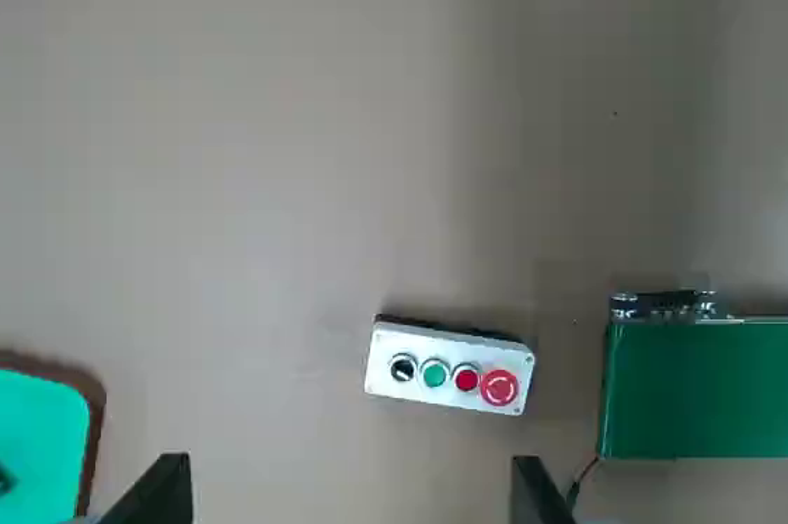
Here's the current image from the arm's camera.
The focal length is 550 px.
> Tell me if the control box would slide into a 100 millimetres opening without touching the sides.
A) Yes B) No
A) Yes
